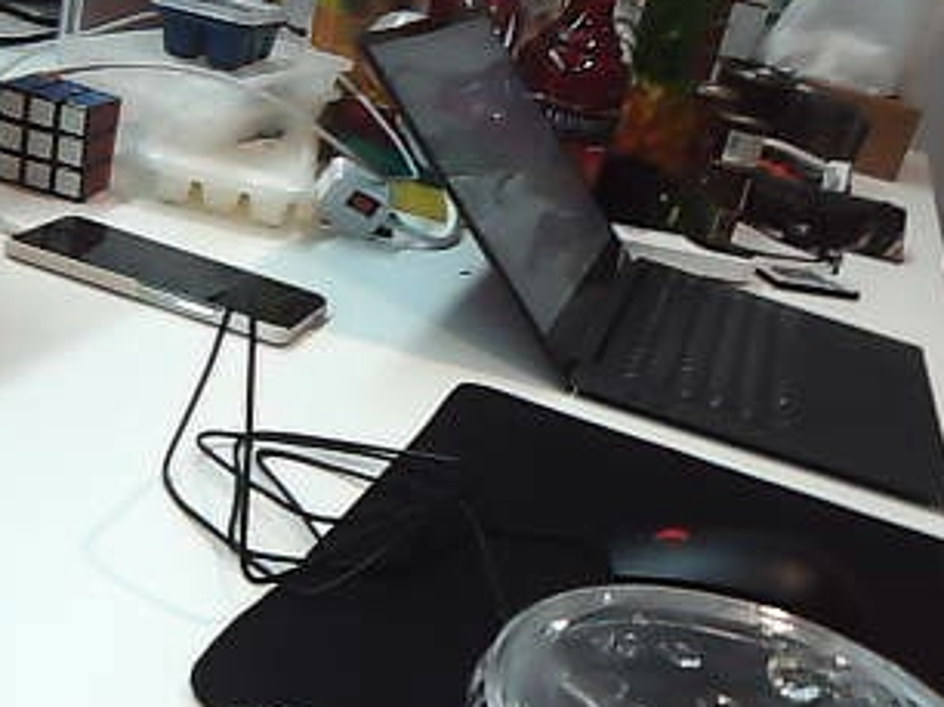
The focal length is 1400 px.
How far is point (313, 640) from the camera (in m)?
0.479
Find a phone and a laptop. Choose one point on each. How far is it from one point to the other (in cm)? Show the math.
Phone: at (78, 248), depth ~ 75.8 cm
Laptop: at (661, 341), depth ~ 86.0 cm
Difference across the image ~ 33.4 cm
Depth difference = 86.0 - 75.8 = 10.2 cm
Distance = sqrt(difference across the image**2 + depth difference**2) = sqrt(33.4**2 + 10.2**2) = 34.9 cm
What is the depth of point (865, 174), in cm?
171.5
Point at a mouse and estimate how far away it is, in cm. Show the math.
Location: (701, 557)
Edge pixels: (613, 537), (853, 593)
Apparent size = sqrt((853 - 613)**2 + (593 - 537)**2) = 246 px
True size ~ 10.0 cm
Depth = focal length * true size / apparent size = 1400 * 10.0 / 246 = 56.9 cm
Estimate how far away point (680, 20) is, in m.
1.128
